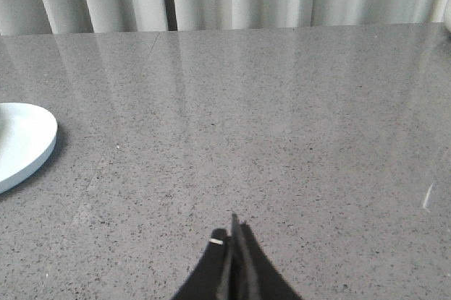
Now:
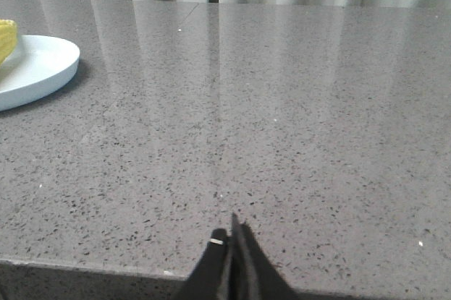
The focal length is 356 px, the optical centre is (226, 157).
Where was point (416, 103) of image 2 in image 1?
[348, 150]
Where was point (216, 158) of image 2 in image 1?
[187, 230]
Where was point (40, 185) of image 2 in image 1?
[46, 274]
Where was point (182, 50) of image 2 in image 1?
[148, 101]
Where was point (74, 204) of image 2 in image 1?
[77, 292]
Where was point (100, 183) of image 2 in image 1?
[94, 267]
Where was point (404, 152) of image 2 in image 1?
[334, 207]
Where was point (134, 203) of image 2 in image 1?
[124, 285]
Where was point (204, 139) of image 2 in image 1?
[176, 210]
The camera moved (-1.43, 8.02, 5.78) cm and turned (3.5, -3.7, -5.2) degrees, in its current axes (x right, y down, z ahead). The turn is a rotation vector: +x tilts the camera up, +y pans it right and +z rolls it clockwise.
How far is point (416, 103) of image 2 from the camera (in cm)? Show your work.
Match in image 1: (348, 150)
Lens distortion: small
With the camera's turn undone = (348, 150) rotated by (-3.5, 3.7, 5.2) degrees = (374, 184)
Shift in y = 184 − 103 = 81 px
Pixels from centre = 184 − 157 = 27 px
Depth = (focal length × move down − pixels from centre × move ahead) / shift = (356 × 8.02 − 27 × 5.78) / 81 = (2855.12 − 156.06) / 81 = 2699.06 / 81 = 33.3 cm
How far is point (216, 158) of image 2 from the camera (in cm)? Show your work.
Match in image 1: (187, 230)
Lens distortion: small
With the camera's turn undone = (187, 230) rotated by (-3.5, 3.7, 5.2) degrees = (202, 250)
Shift in y = 250 − 158 = 92 px
Pixels from centre = 250 − 157 = 93 px
Depth = (focal length × move down − pixels from centre × move ahead) / shift = (356 × 8.02 − 93 × 5.78) / 92 = (2855.12 − 537.54) / 92 = 2317.58 / 92 = 25.2 cm
